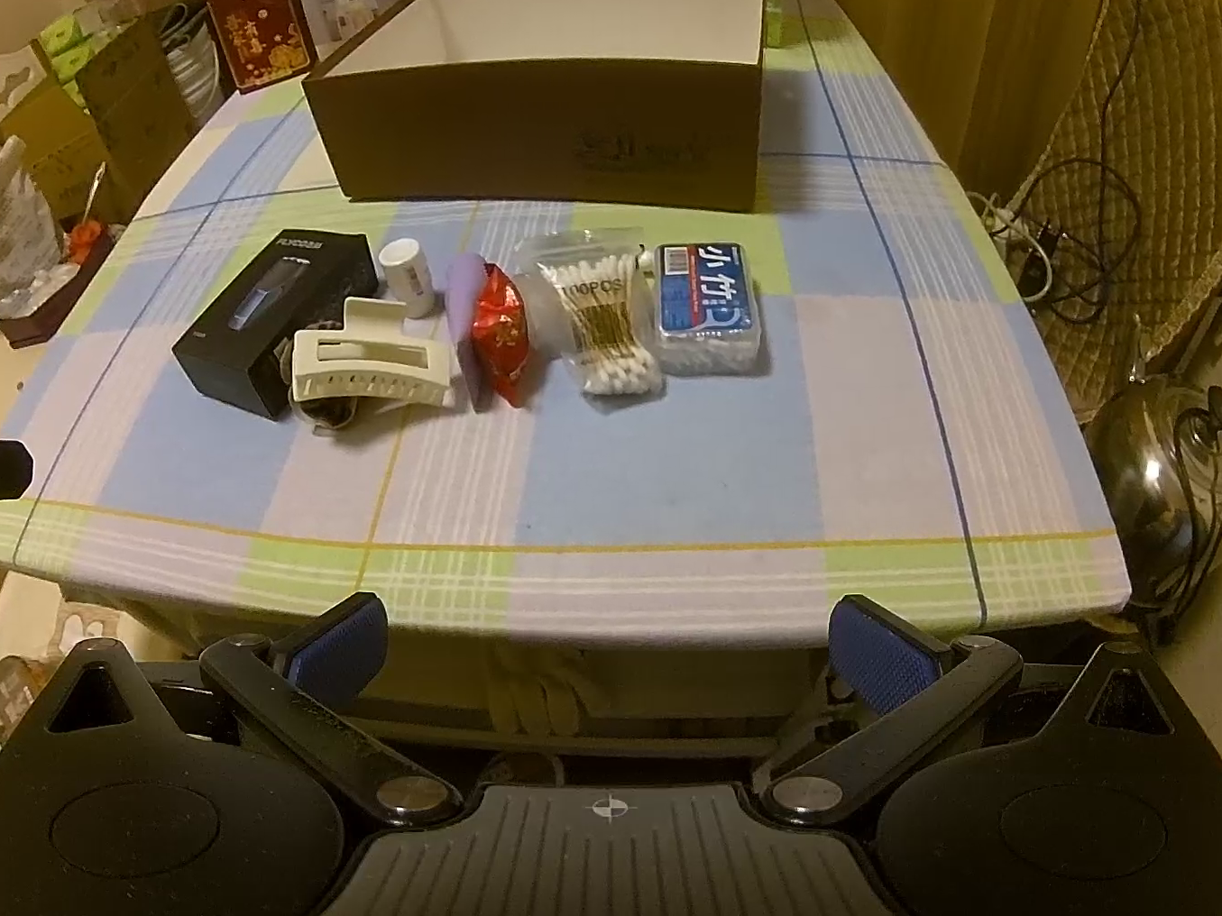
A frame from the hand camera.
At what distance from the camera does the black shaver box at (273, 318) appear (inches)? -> 14.6 in
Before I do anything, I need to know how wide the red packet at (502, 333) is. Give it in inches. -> 1.3 in
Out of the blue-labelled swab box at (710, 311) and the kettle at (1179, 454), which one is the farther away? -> the kettle
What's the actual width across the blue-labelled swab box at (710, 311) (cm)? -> 5.6 cm
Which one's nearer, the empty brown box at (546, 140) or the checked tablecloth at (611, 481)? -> the checked tablecloth
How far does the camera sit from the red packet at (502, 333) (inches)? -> 13.6 in
